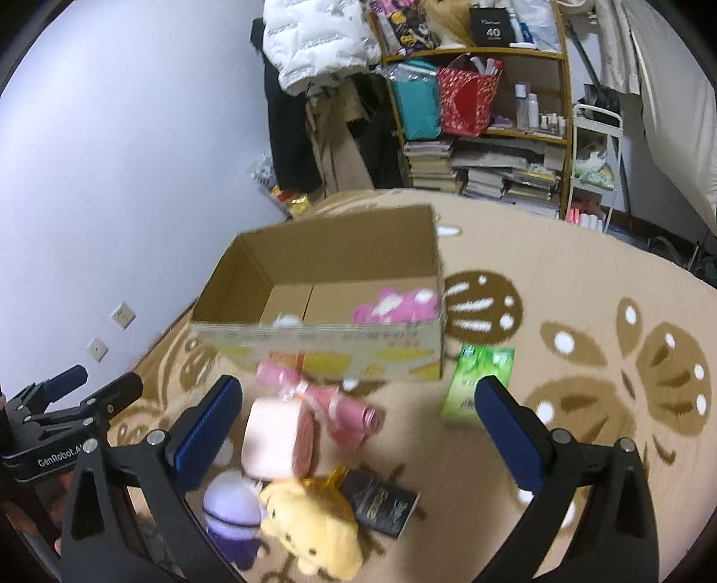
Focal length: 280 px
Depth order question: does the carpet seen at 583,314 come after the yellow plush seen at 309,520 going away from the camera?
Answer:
yes
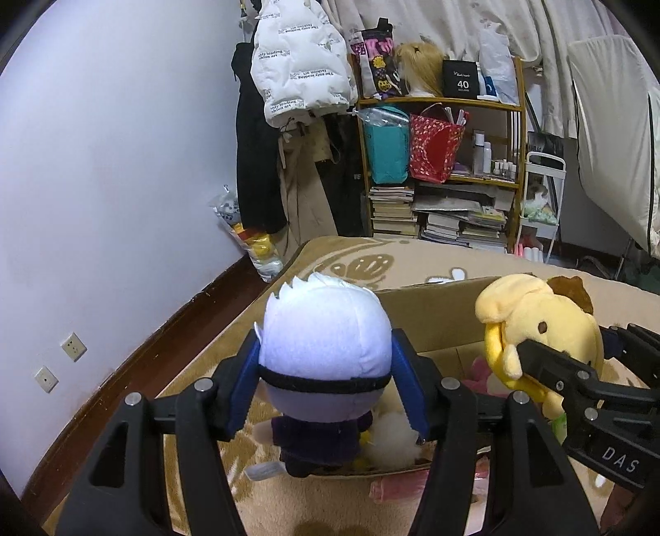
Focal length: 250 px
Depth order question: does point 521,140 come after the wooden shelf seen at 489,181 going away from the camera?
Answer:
no
